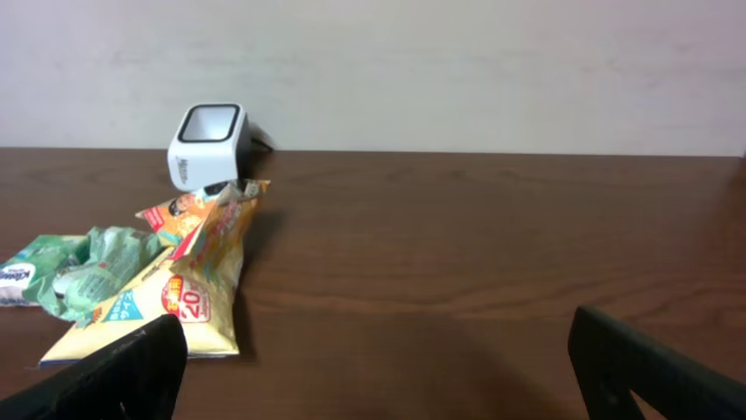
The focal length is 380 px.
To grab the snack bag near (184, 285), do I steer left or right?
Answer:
Left.
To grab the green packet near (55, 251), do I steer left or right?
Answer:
Left.
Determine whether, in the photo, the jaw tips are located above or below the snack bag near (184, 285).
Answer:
Below.
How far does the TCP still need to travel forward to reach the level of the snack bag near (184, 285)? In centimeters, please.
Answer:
14.4 centimeters.
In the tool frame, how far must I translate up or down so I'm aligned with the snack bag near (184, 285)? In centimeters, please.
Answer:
8.7 centimeters down.
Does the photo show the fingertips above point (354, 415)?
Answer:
Yes.
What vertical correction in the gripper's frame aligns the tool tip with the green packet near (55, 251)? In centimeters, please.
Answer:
10.6 centimeters down.
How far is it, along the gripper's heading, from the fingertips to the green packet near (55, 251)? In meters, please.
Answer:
0.219 meters.
